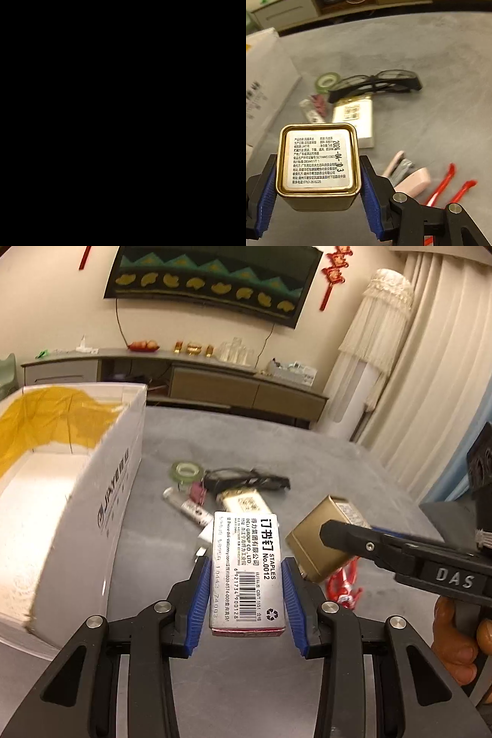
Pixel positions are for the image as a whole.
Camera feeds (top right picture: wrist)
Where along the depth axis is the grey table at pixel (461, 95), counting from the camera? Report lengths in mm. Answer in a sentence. The grey table at pixel (461, 95) has a depth from the camera of 269 mm.
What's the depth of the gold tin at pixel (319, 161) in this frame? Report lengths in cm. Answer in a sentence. The distance between the lens and the gold tin at pixel (319, 161) is 10.1 cm.
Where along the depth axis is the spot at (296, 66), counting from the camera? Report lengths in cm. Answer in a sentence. The distance from the camera to the spot at (296, 66) is 41.1 cm.
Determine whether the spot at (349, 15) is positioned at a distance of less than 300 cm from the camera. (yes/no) yes
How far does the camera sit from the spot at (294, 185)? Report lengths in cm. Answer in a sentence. In this image, the depth of the spot at (294, 185) is roughly 9.1 cm.
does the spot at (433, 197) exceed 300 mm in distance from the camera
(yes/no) no
